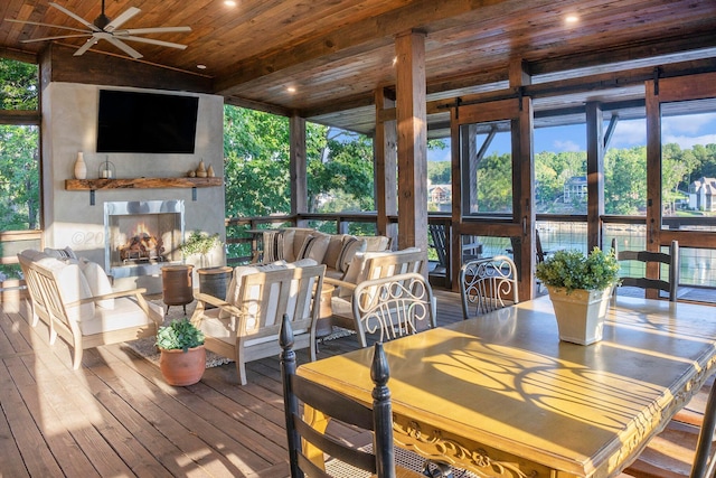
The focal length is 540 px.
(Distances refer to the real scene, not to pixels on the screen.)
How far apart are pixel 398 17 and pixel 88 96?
4.69 meters

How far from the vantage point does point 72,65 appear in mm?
7316

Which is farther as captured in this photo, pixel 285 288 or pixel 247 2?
pixel 247 2

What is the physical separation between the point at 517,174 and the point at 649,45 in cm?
191

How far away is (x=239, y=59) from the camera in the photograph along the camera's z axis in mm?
7531

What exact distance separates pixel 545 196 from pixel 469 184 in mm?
1075

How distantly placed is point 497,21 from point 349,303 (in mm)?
3136

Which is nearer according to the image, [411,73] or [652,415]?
[652,415]

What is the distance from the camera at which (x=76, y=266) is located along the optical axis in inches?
168

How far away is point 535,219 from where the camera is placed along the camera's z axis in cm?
668

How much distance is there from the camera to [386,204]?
8195 mm

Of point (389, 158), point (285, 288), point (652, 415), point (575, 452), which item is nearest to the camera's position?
point (575, 452)

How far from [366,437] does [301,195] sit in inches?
279

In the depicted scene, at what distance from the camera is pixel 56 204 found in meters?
7.26

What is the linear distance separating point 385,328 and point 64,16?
5562 mm

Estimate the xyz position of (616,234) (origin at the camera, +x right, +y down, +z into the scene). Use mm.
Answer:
(3179, -55, 6660)

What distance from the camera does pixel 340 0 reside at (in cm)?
510

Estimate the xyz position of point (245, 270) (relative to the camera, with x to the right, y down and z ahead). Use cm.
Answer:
(-80, 22, 387)

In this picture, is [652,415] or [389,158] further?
[389,158]

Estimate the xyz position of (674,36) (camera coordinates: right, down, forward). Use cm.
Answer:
(323, -207, 555)

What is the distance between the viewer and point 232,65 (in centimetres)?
789

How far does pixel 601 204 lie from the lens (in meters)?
6.95

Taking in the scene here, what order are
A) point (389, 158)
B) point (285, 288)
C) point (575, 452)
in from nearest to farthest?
point (575, 452) < point (285, 288) < point (389, 158)
